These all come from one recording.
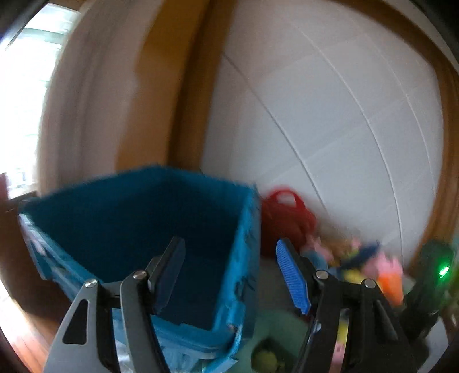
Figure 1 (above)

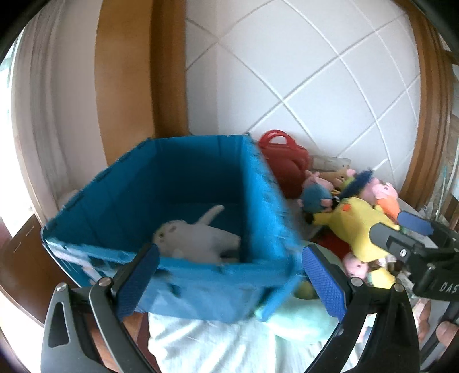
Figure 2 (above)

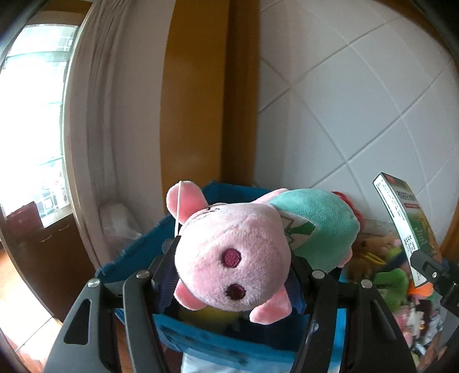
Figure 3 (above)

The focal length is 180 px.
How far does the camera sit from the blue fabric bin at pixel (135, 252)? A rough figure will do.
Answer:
29 centimetres.
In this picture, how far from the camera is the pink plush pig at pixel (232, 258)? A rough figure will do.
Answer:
8 centimetres.
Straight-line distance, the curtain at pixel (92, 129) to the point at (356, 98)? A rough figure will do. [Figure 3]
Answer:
145 centimetres.
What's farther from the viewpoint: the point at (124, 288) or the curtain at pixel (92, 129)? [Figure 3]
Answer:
The curtain at pixel (92, 129).
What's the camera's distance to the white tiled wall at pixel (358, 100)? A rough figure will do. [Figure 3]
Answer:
54 centimetres.
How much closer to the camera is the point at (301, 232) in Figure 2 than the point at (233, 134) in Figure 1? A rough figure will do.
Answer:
16 centimetres.
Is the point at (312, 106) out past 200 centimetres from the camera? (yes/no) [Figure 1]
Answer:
No.
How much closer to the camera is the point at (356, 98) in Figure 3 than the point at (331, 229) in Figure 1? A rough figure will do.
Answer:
22 centimetres.
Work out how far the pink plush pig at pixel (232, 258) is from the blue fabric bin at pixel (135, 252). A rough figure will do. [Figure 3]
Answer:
29 centimetres.
